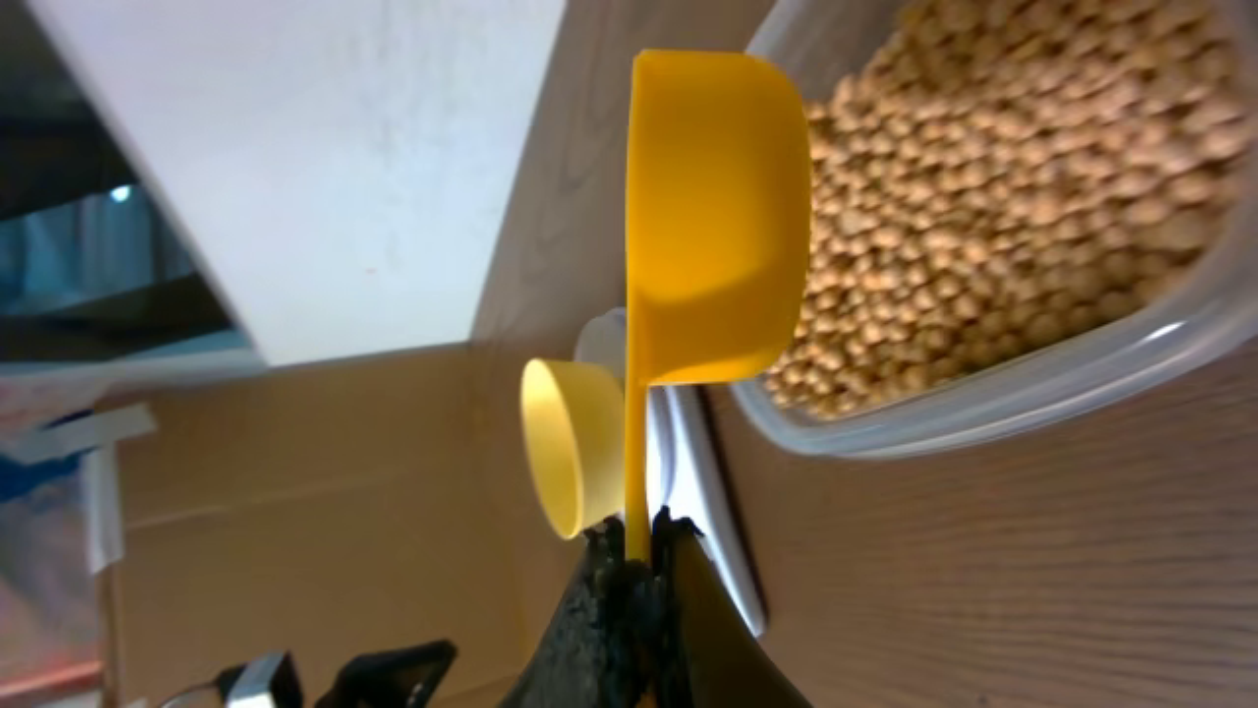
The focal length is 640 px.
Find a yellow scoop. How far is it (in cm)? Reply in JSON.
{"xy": [718, 205], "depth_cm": 10.3}
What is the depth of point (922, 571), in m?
0.248
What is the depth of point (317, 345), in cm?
108.4
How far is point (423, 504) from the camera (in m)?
1.123
